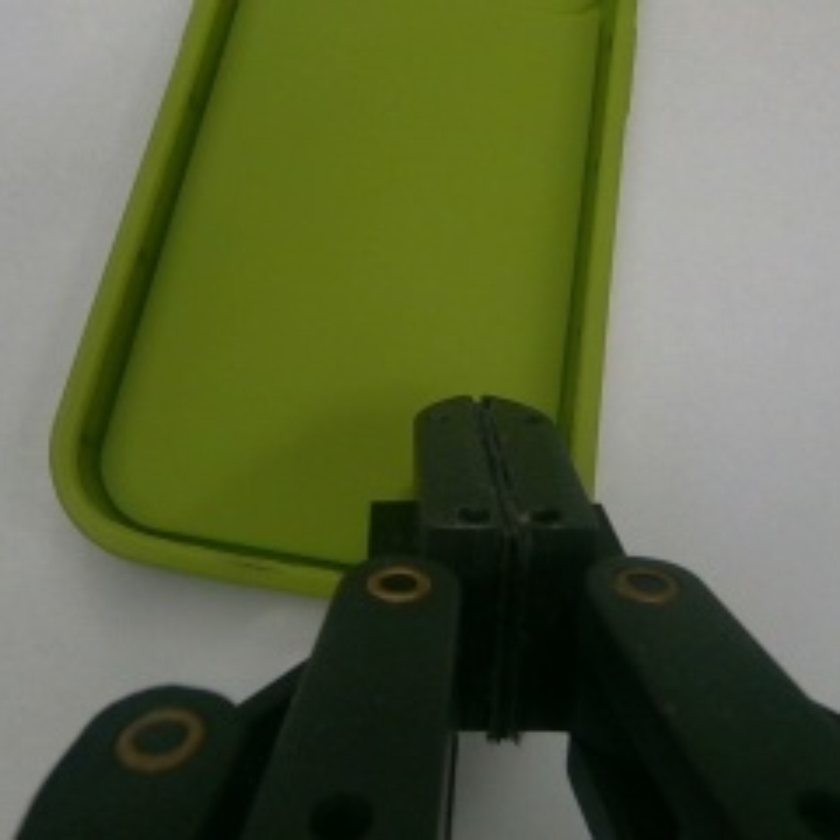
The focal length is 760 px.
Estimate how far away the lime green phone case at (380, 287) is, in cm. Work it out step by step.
Real span ≈ 7.8 cm
Endpoints: (109, 262), (603, 309)
Span in pixels = √((603 − 109)² + (309 − 262)²) = 496 px
Distance = focal length × real span / span in pixels = 760 × 7.8 / 496 = 12.0 cm
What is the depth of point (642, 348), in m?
0.129
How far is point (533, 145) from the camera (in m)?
0.138
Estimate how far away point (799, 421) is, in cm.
12.7
